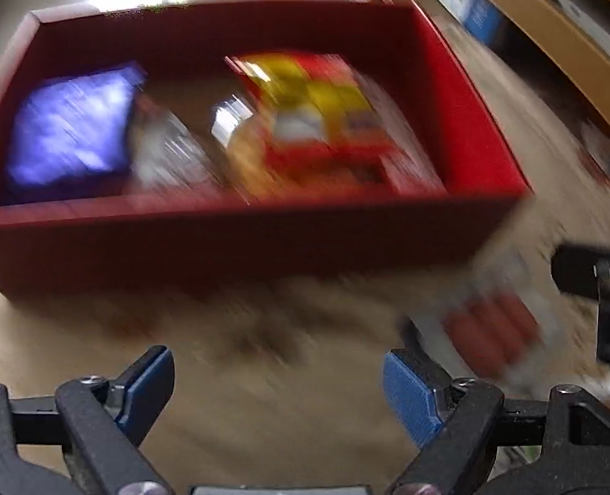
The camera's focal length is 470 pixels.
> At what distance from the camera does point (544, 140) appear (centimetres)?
32.7
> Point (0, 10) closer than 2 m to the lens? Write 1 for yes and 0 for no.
1
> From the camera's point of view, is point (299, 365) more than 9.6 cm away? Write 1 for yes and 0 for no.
1
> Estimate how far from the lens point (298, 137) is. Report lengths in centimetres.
22.5
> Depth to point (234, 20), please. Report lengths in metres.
0.280
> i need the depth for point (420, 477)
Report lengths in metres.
0.065
